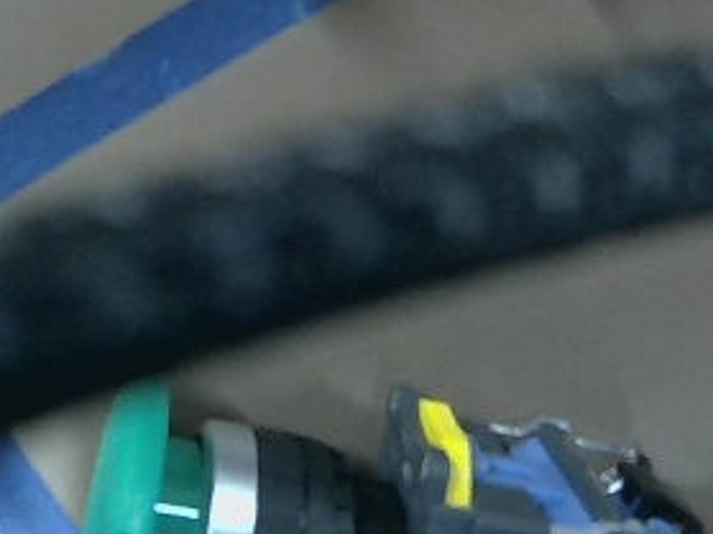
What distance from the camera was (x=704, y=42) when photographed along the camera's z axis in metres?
0.16

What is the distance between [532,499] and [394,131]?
50 mm

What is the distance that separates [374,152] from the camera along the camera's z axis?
160mm

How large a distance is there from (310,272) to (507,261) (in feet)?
0.09

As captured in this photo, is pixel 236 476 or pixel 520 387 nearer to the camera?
pixel 236 476

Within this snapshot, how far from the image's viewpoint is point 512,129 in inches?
6.35

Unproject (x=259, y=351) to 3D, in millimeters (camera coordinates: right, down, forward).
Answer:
(-14, 12, 167)

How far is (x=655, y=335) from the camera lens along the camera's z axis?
0.17 meters

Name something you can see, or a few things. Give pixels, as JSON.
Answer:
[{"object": "blurred black cable", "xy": [208, 272]}]

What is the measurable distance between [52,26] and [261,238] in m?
0.04

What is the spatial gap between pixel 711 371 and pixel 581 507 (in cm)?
3.3

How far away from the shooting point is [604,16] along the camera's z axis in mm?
158

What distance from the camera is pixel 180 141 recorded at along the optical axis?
15.7cm

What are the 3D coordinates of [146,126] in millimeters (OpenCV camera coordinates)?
(-28, -19, 156)

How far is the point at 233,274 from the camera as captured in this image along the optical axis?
6.41 inches

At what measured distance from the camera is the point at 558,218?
16.6cm
